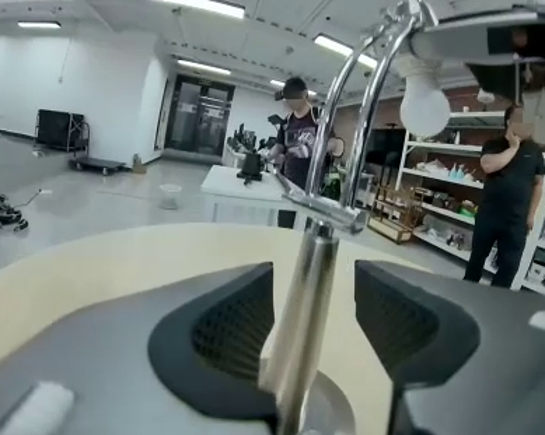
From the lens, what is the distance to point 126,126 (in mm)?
3606

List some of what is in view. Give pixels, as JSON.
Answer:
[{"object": "lamp post", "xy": [293, 341]}]

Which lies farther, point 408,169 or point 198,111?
point 198,111

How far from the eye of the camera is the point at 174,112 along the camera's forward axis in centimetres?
472.5

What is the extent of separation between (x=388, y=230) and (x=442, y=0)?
119.32 inches

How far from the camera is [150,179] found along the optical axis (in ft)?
12.526

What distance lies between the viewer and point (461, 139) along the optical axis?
7.272ft

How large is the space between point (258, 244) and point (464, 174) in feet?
9.249

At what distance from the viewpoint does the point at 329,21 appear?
2.040 metres

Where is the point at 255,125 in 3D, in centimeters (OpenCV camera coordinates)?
(-47.7, -225.8, 491.2)

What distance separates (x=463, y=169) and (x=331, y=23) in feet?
9.171

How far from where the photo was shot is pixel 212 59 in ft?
13.641

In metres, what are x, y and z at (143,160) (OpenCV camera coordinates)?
(-3.034, -1.176, 4.556)

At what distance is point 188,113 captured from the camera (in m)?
4.796

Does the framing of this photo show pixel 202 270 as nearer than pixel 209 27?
Yes

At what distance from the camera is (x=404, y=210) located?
2.899 m

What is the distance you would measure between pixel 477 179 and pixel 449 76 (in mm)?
1988

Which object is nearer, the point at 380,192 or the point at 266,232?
the point at 266,232
